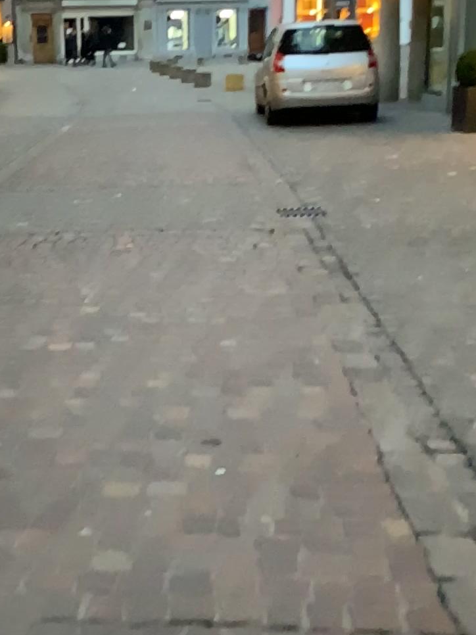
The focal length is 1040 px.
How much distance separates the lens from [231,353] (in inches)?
169

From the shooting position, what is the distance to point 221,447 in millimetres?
3383

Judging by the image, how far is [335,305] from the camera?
4969 millimetres

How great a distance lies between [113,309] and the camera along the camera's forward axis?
4.88 metres

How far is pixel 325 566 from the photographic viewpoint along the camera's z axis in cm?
266

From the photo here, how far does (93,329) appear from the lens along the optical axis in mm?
4602

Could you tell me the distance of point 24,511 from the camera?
2908 millimetres

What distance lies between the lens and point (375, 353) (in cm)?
431
